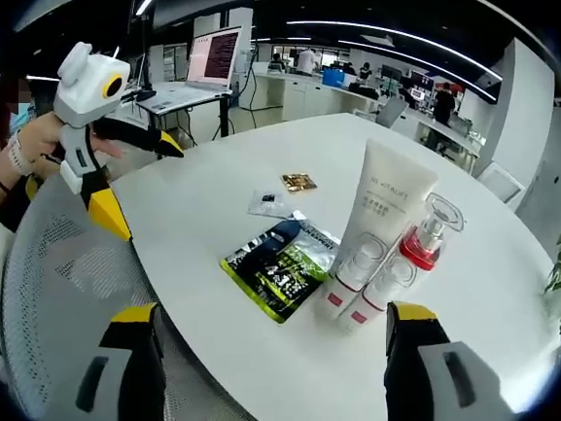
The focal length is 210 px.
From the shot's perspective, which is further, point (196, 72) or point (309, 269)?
point (196, 72)

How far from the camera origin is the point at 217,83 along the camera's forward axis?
57.7 centimetres

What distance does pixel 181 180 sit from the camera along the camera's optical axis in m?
0.40

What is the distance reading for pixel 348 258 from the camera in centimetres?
16.2

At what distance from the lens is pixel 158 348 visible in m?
0.07

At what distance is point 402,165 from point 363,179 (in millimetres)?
35

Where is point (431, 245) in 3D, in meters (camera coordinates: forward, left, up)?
(0.128, -0.118, -0.026)

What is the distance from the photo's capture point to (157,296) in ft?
0.70

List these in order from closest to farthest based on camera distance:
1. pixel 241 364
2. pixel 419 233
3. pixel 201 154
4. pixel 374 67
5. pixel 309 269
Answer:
pixel 419 233 → pixel 241 364 → pixel 309 269 → pixel 201 154 → pixel 374 67

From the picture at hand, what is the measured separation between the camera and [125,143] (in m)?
0.20

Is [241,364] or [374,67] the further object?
[374,67]

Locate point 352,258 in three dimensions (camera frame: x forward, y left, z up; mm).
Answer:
(156, -58, -38)

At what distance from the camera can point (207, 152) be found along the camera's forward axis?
1.684ft

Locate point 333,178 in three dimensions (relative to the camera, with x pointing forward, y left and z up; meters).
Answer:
(0.455, -0.122, 0.074)

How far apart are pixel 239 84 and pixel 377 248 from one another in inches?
159.71

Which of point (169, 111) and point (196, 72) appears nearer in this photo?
point (169, 111)

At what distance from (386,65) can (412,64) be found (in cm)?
78.2

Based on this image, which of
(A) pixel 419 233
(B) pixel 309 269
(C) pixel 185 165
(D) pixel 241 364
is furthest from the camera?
(C) pixel 185 165

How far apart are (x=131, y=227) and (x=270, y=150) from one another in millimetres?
392

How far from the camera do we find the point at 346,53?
4358 mm

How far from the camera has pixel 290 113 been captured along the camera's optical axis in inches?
112.00

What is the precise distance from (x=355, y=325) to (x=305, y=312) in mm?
64

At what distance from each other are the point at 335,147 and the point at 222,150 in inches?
13.49
